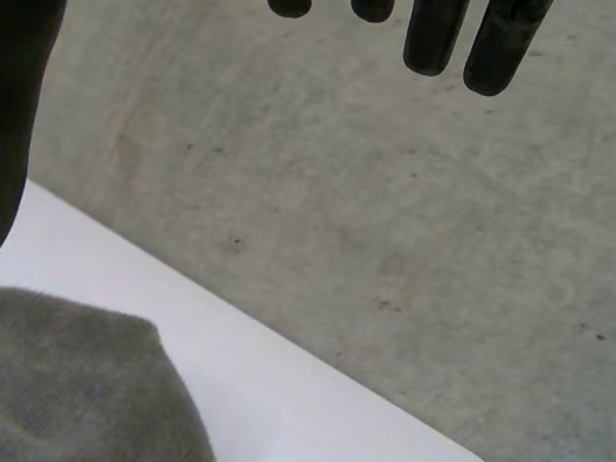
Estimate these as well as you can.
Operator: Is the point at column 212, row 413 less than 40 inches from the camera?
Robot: Yes
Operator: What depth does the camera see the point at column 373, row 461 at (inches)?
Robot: 22.2 inches.
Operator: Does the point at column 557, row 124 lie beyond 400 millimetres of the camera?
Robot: Yes
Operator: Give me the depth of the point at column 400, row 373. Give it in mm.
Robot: Depth: 699 millimetres.
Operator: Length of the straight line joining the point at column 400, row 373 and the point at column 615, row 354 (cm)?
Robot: About 24.9 centimetres apart.
